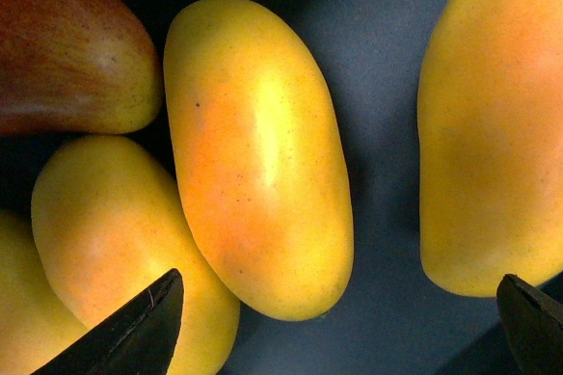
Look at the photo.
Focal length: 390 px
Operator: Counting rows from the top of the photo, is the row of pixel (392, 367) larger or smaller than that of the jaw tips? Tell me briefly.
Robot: The row number is larger for pixel (392, 367).
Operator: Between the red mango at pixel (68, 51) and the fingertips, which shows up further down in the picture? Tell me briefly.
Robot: The fingertips are further down in the picture.
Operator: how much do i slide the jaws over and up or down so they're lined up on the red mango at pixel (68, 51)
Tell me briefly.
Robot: Translate 8.9 centimetres left and 4.9 centimetres up.
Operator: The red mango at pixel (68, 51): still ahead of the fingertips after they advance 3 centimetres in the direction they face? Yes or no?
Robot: yes
